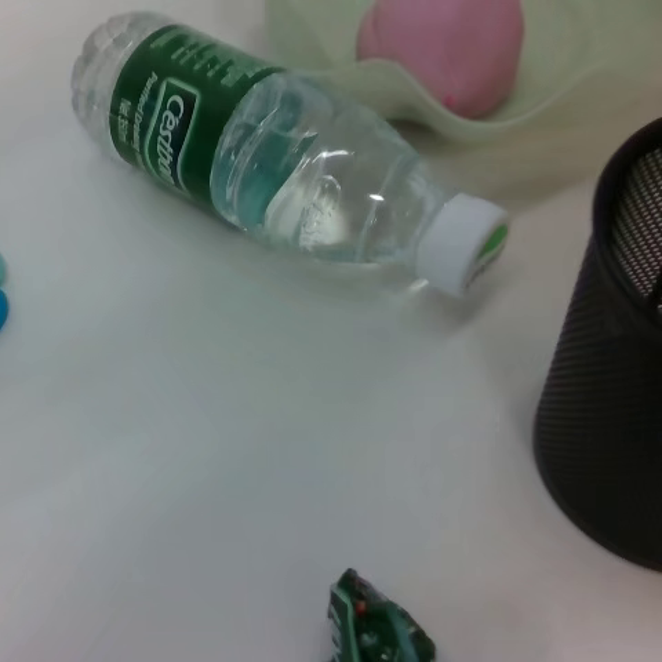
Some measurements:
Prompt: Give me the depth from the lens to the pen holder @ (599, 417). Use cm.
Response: About 20.8 cm.

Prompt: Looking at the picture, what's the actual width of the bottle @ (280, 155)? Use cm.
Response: About 5.6 cm.

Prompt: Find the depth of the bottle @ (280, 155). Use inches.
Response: About 11.2 in.

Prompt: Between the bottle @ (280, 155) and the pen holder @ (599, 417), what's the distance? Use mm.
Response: About 135 mm.

